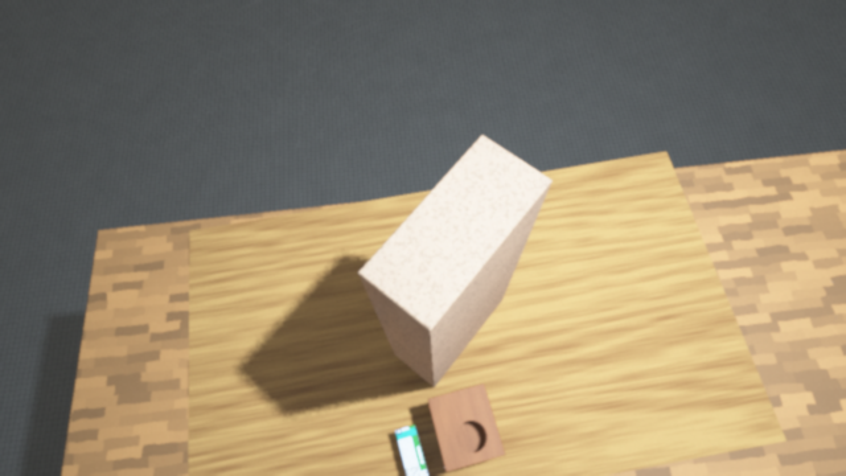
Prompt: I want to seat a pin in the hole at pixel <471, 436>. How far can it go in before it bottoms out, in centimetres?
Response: approx. 1.6 cm

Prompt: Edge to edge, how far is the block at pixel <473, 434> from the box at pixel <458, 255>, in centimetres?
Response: approx. 1.2 cm

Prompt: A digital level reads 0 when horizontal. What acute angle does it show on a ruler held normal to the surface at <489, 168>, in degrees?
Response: approx. 90 degrees

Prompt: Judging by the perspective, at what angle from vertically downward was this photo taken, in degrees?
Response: approx. 23 degrees

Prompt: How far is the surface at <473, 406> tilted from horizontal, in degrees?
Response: approx. 0 degrees

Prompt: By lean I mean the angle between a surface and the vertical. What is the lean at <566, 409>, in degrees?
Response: approx. 90 degrees

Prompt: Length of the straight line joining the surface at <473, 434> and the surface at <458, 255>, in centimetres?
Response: approx. 24.1 cm

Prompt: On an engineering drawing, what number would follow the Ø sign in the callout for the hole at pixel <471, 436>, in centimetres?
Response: approx. 2.6 cm

